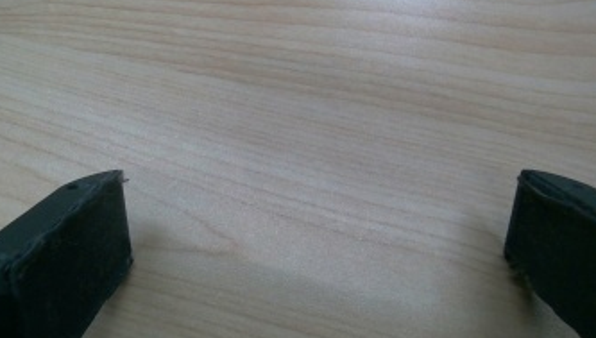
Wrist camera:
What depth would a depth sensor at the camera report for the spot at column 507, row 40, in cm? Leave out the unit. 15.6
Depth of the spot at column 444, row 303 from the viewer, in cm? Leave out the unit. 12.0
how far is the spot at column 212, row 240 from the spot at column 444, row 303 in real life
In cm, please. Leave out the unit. 7.6
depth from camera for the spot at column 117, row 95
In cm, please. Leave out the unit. 15.5
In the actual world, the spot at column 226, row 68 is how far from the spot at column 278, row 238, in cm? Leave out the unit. 7.4
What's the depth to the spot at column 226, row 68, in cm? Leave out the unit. 15.8
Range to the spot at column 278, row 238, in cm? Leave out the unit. 12.9
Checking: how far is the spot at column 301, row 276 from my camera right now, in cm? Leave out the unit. 12.4
